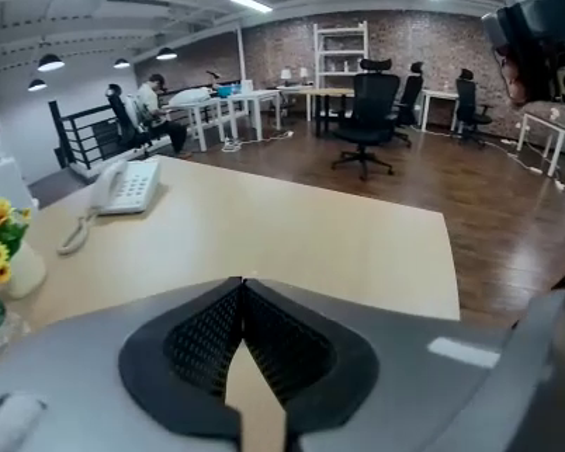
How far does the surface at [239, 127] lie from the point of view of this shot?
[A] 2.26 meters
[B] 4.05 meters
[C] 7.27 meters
B
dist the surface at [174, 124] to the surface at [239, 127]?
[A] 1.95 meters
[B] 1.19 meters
A
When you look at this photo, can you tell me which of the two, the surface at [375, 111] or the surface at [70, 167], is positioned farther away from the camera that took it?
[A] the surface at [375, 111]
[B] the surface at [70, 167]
B
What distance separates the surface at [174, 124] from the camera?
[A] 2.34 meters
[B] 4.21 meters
A
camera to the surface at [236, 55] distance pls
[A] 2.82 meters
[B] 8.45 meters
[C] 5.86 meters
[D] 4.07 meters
D
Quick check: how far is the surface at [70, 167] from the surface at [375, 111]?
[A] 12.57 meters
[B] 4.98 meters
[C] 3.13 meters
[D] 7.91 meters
B
